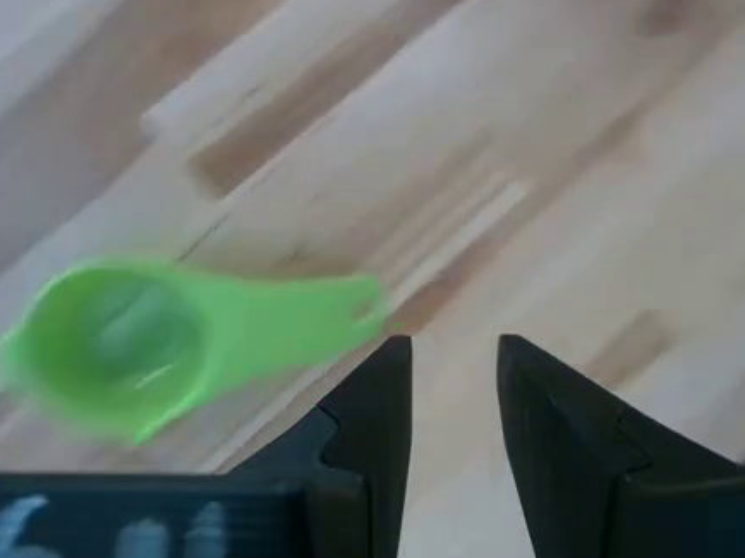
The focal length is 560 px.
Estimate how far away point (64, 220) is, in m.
0.218
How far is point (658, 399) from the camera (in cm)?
31.5
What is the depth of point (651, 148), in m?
0.282
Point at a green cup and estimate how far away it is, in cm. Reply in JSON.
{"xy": [145, 335], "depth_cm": 22.9}
